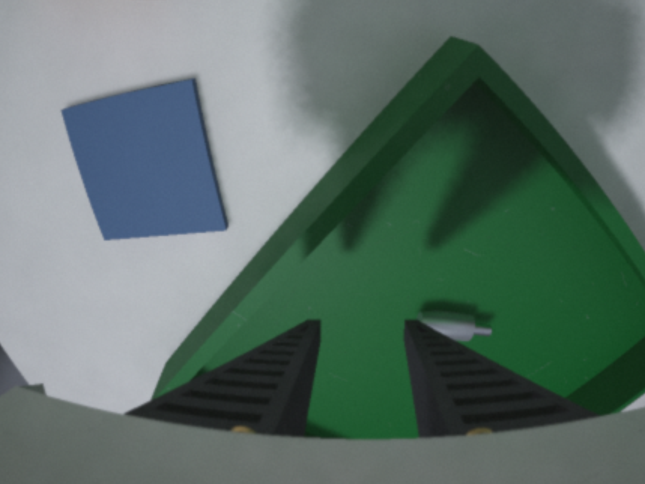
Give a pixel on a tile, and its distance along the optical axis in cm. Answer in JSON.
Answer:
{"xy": [148, 163], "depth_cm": 14.4}

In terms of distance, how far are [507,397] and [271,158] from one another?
11.0 cm

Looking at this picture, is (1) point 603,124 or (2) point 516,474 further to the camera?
(1) point 603,124

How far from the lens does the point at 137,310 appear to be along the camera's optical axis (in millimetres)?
190

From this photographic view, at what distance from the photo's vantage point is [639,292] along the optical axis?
16.7cm

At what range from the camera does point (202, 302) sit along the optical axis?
184mm

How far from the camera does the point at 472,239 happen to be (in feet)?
0.509

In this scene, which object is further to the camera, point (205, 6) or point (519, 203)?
point (519, 203)

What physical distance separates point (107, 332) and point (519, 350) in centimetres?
21.5

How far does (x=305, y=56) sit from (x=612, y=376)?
231 mm

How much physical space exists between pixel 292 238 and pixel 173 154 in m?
0.055

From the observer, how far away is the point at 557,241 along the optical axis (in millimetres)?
154

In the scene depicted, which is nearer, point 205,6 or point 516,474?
point 516,474

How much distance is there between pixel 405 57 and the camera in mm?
124

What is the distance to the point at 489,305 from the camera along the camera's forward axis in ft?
0.567

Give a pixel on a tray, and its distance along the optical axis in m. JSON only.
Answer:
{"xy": [454, 256], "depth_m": 0.160}

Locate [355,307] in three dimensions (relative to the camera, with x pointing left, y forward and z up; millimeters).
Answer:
(-14, 176, -28)

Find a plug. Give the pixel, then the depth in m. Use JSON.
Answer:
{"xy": [454, 323], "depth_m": 0.166}

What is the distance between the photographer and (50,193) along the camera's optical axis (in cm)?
15.8

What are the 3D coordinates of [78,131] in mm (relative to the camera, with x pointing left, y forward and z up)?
(95, 138, 41)
